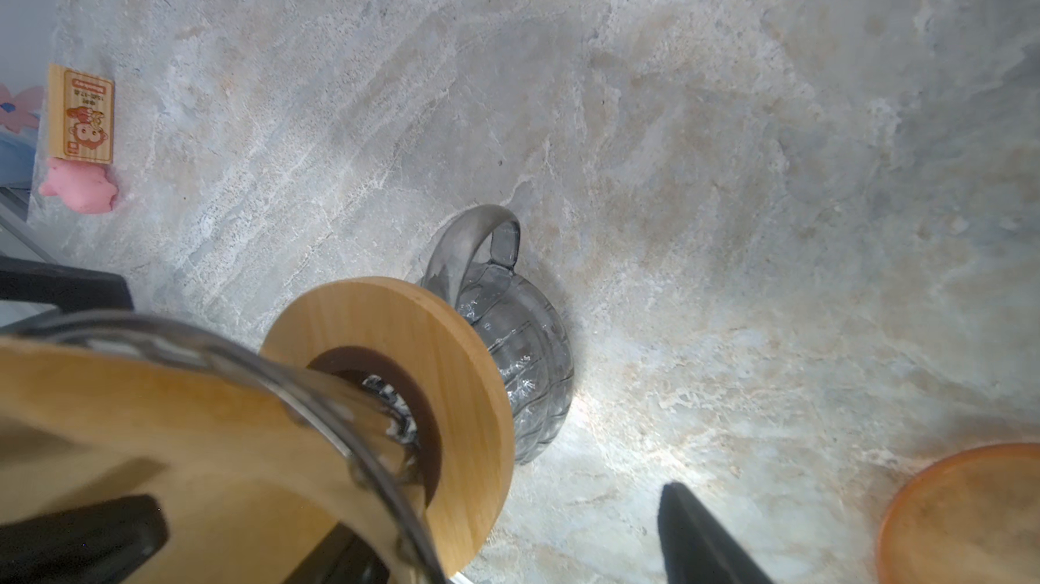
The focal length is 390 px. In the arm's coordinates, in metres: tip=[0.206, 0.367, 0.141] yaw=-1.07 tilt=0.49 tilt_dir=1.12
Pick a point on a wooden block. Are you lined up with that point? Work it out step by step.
Wooden block: pixel (82, 114)
Spot straight below the gripper: (592, 360)
Gap right in the picture: about -0.373 m
Gap up in the picture: about 0.153 m
Picture right, in the arm's axes = (cos(yaw), sin(yaw)) = (cos(-1.07), sin(-1.07)) = (0.480, -0.877)
Picture up, in the arm's axes = (-sin(yaw), cos(yaw)) = (0.877, 0.480)
Move = gap right * picture right + gap up * picture up = -0.373 * (0.480, -0.877) + 0.153 * (0.877, 0.480) = (-0.045, 0.401) m
Goal = tip + move = (0.206, 0.367) + (-0.045, 0.401) = (0.161, 0.768) m
Distance to move = sqrt((-0.045)^2 + 0.401^2) = 0.404 m
Lined up (within 0.02 m)? 0.404 >= 0.02, so no
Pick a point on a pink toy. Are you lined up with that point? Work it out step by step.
Pink toy: pixel (82, 189)
Spot straight below the gripper: (592, 360)
Gap right in the picture: about -0.383 m
Gap up in the picture: about 0.102 m
Picture right, in the arm's axes = (cos(yaw), sin(yaw)) = (cos(-1.07), sin(-1.07)) = (0.480, -0.877)
Picture up, in the arm's axes = (-sin(yaw), cos(yaw)) = (0.877, 0.480)
Move = gap right * picture right + gap up * picture up = -0.383 * (0.480, -0.877) + 0.102 * (0.877, 0.480) = (-0.094, 0.385) m
Goal = tip + move = (0.206, 0.367) + (-0.094, 0.385) = (0.112, 0.752) m
Distance to move = sqrt((-0.094)^2 + 0.385^2) = 0.396 m
Lined up (within 0.02 m)? 0.396 >= 0.02, so no
